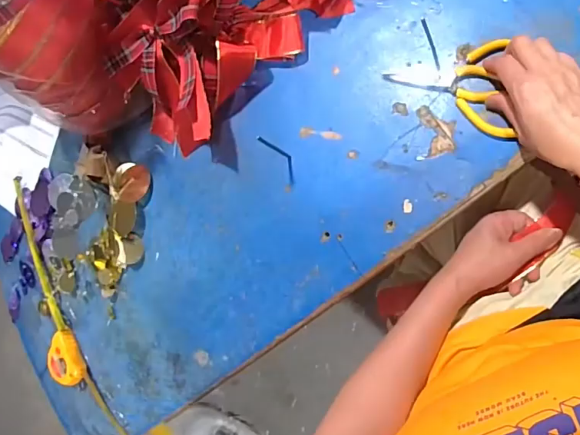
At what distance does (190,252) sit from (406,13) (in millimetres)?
352

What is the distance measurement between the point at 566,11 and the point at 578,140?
0.174m

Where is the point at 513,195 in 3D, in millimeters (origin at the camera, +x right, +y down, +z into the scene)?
(246, -24, 481)

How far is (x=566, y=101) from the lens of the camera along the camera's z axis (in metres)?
0.329

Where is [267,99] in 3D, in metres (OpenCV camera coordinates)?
(-0.028, -0.126, 0.507)

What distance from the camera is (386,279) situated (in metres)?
0.641

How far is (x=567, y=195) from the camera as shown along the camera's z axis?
47.4cm

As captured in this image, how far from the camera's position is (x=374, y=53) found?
0.469 metres

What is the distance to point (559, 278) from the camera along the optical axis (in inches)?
17.55

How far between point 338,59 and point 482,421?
37.9 centimetres

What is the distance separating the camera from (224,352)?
51.0cm

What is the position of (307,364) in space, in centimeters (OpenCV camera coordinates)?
(3.2, 37.8, 119.1)

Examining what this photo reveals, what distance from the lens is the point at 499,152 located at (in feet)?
1.356

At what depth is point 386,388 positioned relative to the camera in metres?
0.392

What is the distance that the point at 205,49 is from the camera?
478 millimetres

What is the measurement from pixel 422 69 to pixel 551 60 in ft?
0.448
